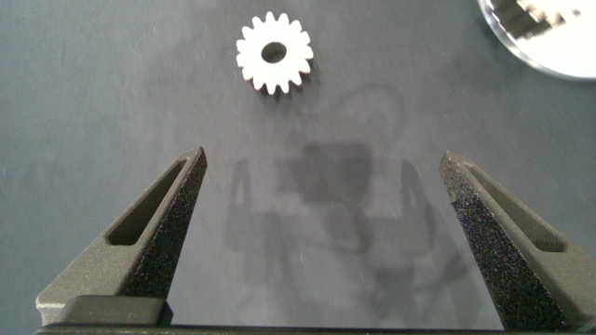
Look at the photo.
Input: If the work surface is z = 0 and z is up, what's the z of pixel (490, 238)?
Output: About 10.7 cm.
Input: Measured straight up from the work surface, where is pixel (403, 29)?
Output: About 0.0 cm.
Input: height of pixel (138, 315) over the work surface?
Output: About 14.2 cm.
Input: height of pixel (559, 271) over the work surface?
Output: About 12.6 cm.
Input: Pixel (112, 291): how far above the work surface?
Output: About 13.7 cm.
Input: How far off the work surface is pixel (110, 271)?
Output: About 13.3 cm.
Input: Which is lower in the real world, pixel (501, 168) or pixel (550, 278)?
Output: Pixel (501, 168).
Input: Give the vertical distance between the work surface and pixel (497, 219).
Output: About 11.0 cm.
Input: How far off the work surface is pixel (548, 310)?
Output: About 13.0 cm.
